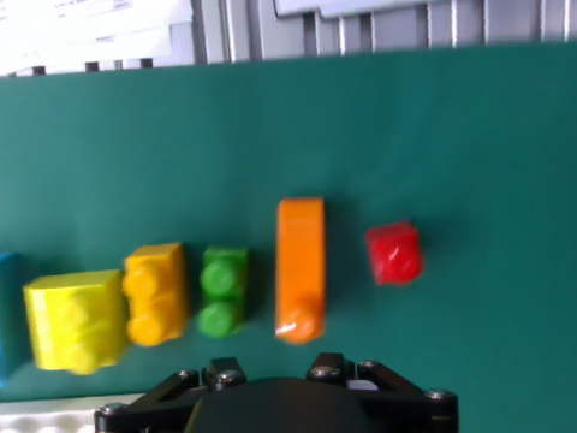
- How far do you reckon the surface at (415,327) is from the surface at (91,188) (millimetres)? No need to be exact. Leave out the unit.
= 273
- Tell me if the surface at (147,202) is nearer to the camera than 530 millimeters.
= Yes
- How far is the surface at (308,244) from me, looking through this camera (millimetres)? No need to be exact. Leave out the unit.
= 384
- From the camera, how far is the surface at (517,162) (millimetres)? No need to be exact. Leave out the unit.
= 406
